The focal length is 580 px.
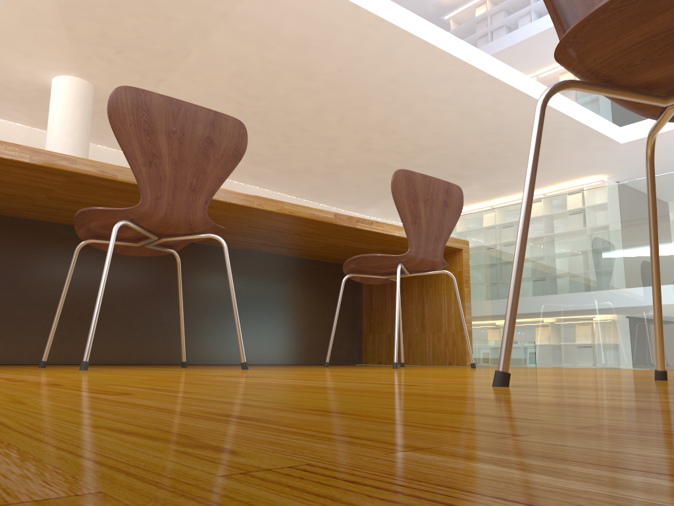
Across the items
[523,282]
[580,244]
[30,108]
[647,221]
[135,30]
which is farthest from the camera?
[30,108]

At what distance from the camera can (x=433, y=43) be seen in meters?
5.60

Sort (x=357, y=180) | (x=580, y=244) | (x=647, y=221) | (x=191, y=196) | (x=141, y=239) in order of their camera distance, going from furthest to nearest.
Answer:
(x=357, y=180) > (x=580, y=244) > (x=647, y=221) > (x=141, y=239) > (x=191, y=196)

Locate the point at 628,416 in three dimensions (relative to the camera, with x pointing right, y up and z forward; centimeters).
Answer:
(15, -8, 29)

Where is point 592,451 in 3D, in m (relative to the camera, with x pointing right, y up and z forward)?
(0.08, -0.06, 0.18)

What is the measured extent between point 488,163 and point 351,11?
3.80 meters

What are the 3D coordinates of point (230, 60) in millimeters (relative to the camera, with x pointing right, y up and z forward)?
(-1096, 1986, 6021)

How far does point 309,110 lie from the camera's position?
7.07m

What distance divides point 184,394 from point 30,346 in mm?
2082

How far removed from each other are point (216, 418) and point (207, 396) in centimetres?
16

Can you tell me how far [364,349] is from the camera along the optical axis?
3282 mm

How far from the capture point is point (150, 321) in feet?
8.30

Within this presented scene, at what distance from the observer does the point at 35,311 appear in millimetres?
2245

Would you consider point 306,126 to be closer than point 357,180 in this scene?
Yes

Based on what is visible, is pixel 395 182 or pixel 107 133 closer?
pixel 395 182

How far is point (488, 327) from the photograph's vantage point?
2807mm

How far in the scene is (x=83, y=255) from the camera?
239 cm

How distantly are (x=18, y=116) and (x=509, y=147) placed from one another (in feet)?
20.6

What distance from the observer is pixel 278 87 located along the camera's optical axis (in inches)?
258

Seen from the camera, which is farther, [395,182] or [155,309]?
[155,309]

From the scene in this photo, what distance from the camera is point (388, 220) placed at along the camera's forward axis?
11.6m

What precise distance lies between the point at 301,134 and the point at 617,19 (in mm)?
7269

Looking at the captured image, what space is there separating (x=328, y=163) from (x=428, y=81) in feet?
8.90
